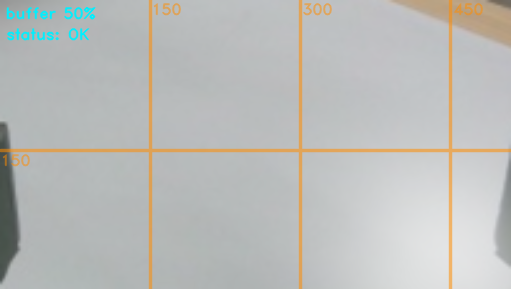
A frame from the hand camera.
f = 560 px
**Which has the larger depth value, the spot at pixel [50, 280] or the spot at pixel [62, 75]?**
I'd go with the spot at pixel [62, 75].

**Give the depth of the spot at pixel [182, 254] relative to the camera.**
I'd estimate 10.5 inches.

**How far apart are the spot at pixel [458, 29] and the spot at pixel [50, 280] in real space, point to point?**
I get 13.2 inches.

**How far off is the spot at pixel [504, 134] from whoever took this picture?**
About 13.5 inches from the camera.

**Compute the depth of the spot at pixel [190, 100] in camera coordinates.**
Maybe 13.8 inches.

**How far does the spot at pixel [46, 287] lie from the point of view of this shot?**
Roughly 9.8 inches from the viewpoint.

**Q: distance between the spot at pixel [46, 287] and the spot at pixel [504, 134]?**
Close to 10.5 inches.

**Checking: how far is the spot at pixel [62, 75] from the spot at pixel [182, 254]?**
Just about 6.6 inches.

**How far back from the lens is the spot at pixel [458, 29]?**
16.7 inches from the camera.

